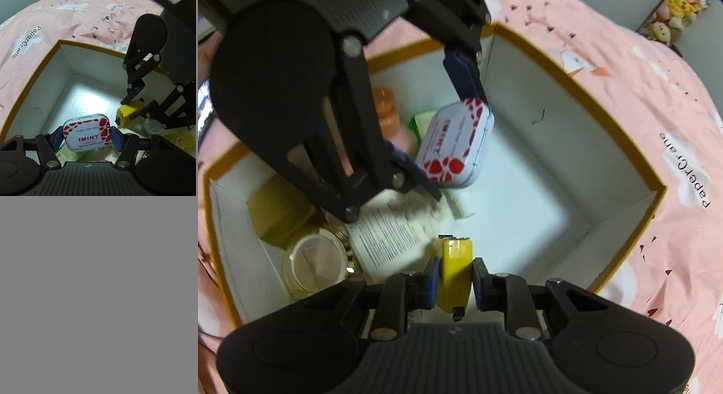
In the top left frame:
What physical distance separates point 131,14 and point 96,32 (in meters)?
0.167

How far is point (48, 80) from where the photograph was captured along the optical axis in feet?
0.685

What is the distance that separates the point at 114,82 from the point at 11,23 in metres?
0.610

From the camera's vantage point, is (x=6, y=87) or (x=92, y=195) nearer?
(x=92, y=195)

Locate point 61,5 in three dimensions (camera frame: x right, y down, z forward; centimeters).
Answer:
(-20.6, -56.3, 55.0)

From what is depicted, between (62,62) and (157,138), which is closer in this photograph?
(157,138)

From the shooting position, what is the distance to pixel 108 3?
0.554 m

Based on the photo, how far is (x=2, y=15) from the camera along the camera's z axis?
0.946 meters

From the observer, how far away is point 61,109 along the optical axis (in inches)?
10.14

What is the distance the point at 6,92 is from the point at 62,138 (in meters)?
0.281

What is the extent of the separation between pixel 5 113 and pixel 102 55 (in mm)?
266

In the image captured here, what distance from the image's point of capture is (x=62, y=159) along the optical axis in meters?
0.191

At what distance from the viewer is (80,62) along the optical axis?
235mm

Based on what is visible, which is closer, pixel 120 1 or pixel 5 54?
pixel 5 54

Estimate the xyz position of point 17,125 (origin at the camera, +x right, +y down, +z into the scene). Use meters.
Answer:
(-0.133, 0.046, 0.165)

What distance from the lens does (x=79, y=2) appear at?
58.4 cm

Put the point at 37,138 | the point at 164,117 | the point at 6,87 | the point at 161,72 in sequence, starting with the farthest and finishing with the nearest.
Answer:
the point at 6,87 > the point at 161,72 > the point at 164,117 > the point at 37,138

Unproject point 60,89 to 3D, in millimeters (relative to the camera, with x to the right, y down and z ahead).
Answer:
(-83, -19, 259)

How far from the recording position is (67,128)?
0.422ft

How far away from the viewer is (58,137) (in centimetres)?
11.4

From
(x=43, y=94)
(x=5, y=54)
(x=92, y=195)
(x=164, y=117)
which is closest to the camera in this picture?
(x=92, y=195)

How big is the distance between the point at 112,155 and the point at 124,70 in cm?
14.7

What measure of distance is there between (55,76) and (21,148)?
7.01 inches
